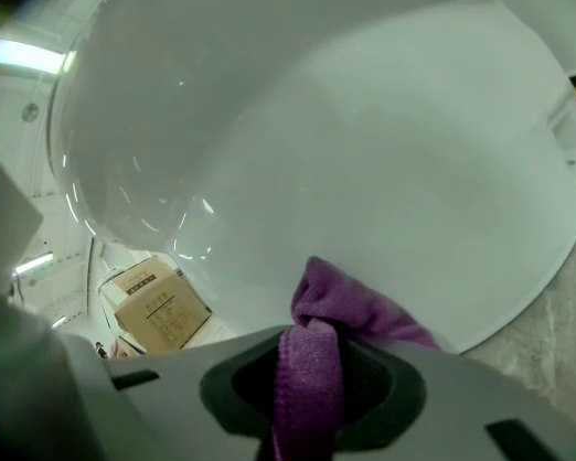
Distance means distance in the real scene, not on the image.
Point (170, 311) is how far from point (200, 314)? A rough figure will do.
approx. 241 mm
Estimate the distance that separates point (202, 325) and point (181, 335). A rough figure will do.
approx. 188 mm
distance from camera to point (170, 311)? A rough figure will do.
approx. 998 mm
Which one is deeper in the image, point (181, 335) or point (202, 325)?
point (202, 325)
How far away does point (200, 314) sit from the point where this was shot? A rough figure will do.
approx. 1171 mm
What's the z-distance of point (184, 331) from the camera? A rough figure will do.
approx. 980 mm
